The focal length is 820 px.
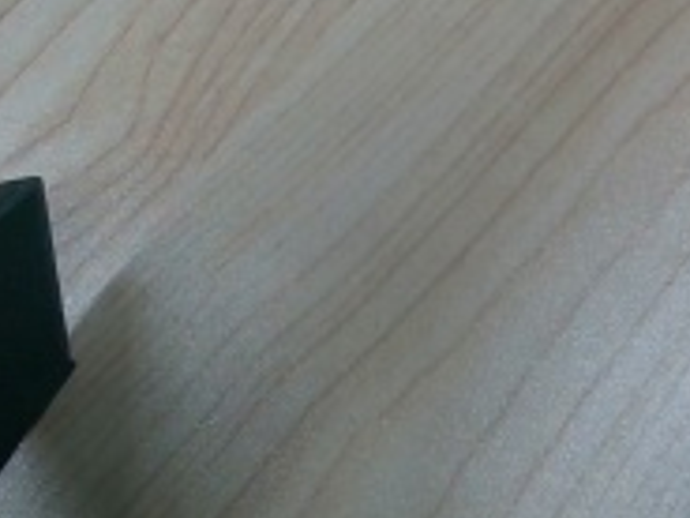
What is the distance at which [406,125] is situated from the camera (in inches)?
4.24

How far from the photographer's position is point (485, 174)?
10.5 centimetres

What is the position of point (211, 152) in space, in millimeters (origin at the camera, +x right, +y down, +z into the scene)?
(-17, -14, 108)

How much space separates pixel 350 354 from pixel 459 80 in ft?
0.13

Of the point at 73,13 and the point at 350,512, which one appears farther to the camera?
the point at 73,13

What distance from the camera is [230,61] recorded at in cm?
11.3

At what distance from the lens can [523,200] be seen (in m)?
0.10

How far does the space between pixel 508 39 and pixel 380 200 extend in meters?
0.03

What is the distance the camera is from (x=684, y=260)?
99mm

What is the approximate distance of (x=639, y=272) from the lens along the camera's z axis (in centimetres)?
9.9

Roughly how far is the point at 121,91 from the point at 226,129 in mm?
16

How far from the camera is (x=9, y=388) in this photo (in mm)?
78

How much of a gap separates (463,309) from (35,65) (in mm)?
68

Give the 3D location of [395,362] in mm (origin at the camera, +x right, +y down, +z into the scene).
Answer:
(6, 12, 97)

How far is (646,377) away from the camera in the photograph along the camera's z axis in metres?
0.10

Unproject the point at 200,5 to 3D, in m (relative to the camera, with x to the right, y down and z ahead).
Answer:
(-0.021, -0.037, 0.116)

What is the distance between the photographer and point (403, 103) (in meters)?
0.11

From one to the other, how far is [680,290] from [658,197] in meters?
0.01

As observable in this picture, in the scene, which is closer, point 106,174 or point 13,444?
point 13,444
